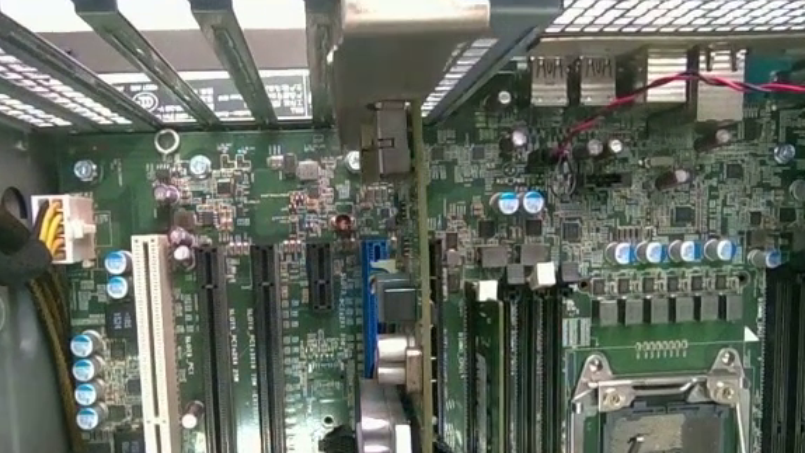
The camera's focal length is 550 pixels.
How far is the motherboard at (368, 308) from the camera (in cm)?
21.7
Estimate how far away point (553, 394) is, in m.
0.22
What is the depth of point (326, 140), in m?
0.21
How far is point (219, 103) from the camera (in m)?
0.17
